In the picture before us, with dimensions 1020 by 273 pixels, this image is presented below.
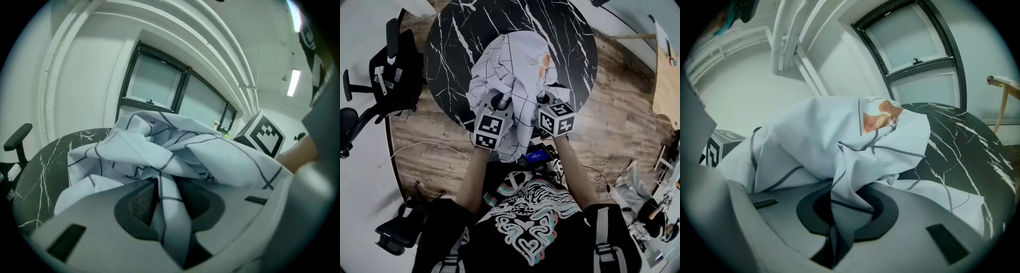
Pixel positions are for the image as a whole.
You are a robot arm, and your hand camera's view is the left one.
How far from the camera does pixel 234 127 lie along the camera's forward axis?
249.7 cm

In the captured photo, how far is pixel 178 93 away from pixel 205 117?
938 millimetres

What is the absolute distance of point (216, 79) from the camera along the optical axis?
1191 millimetres

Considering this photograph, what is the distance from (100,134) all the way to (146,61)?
1.157 metres

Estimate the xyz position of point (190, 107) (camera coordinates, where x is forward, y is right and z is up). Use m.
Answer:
(1.509, 0.439, 0.538)

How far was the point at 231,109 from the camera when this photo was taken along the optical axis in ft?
7.326

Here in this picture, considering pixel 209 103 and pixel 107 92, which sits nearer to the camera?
pixel 107 92

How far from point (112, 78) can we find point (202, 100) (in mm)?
1627

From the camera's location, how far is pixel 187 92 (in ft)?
4.421

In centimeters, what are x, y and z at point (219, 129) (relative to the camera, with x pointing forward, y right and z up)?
(220.6, 153.4, 14.7)

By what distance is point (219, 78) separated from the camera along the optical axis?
45.77 inches

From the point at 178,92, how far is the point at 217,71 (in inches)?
33.38

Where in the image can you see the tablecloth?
[170,160]

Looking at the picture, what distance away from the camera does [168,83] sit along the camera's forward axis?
1165mm

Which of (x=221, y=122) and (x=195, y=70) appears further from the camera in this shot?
(x=221, y=122)

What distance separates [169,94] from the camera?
49.55 inches

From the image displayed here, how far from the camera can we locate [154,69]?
3.242 feet

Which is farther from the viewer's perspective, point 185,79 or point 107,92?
point 185,79
